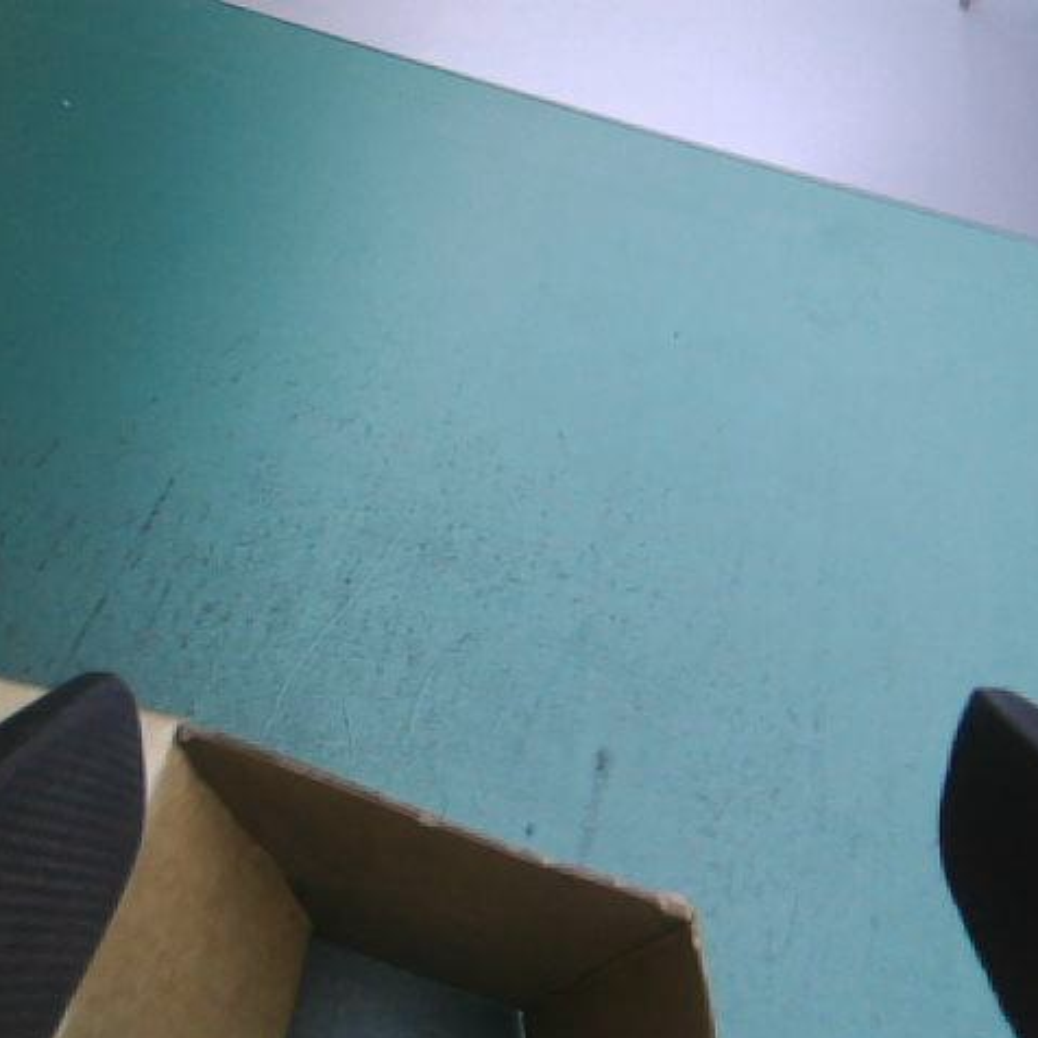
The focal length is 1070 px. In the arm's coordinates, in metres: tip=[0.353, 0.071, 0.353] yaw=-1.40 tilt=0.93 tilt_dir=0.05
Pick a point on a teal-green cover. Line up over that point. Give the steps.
Teal-green cover: pixel (498, 393)
Spot straight below the gripper: (393, 1011)
Gap right in the picture ≈ 0.026 m
Gap up in the picture ≈ 0.247 m
Picture right, in the arm's axes = (cos(yaw), sin(yaw)) = (cos(-1.40), sin(-1.40)) = (0.170, -0.985)
Picture up, in the arm's axes = (-sin(yaw), cos(yaw)) = (0.985, 0.170)
Move = gap right × picture right + gap up × picture up = 0.026 × (0.170, -0.985) + 0.247 × (0.985, 0.170) = (0.248, 0.016) m
Goal = tip + move = (0.353, 0.071) + (0.248, 0.016) = (0.601, 0.087) m
Distance to move = √(0.248² + 0.016²) = 0.249 m
Already lined up (within 0.02 m)? 0.249 ≥ 0.02, so no
